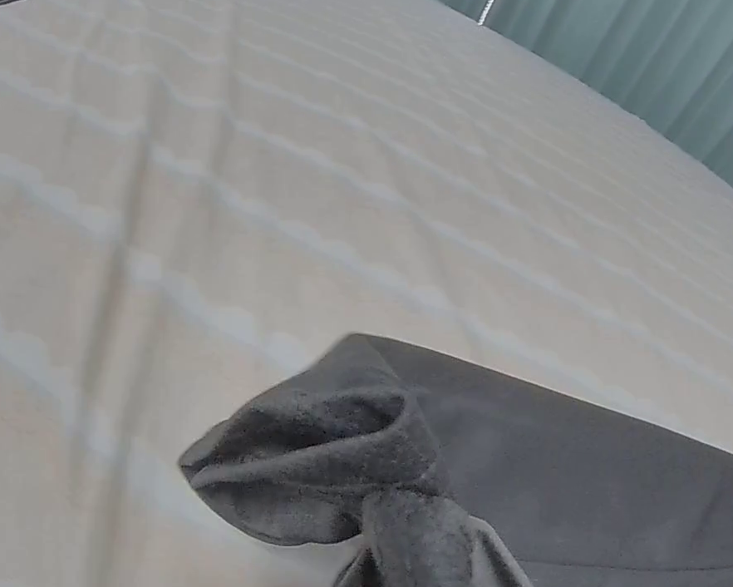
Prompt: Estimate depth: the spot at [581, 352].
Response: Around 10.3 inches

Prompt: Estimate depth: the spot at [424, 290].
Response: Around 10.1 inches

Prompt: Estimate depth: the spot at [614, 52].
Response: Around 47.4 inches

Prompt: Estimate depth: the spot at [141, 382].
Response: Around 6.6 inches

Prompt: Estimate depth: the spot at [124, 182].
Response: Around 9.3 inches

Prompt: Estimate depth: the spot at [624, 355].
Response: Around 10.8 inches

